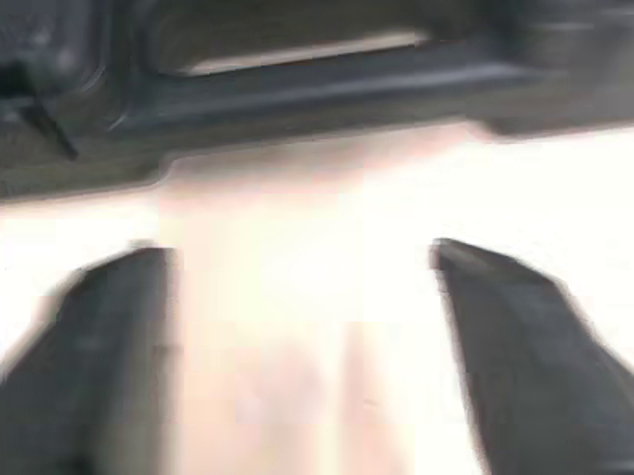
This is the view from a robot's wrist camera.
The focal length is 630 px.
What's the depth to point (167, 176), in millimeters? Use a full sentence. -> Along the camera's viewing axis, point (167, 176) is 162 millimeters out.
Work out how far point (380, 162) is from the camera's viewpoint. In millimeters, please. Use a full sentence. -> The range from the camera to point (380, 162) is 158 millimeters.
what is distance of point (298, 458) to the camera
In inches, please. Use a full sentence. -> Point (298, 458) is at a depth of 5.3 inches.
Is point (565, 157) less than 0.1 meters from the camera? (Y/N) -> N
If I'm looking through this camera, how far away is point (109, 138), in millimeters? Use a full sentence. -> In camera coordinates, point (109, 138) has a depth of 152 millimeters.
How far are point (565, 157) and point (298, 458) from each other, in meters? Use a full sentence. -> The direct distance between point (565, 157) and point (298, 458) works out to 0.096 meters.
